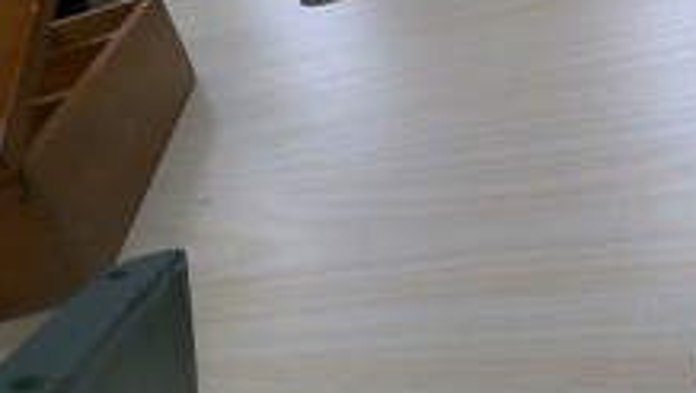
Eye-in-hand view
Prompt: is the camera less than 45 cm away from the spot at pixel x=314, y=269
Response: Yes.

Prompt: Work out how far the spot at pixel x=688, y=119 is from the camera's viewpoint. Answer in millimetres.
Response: 227 mm.

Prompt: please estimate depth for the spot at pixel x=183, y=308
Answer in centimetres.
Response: 9.8 cm.

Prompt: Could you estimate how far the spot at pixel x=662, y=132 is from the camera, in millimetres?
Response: 226 mm.

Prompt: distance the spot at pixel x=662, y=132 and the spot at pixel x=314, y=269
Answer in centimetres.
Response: 12.3 cm.

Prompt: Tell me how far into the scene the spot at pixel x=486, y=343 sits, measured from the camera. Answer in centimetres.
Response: 17.3 cm.

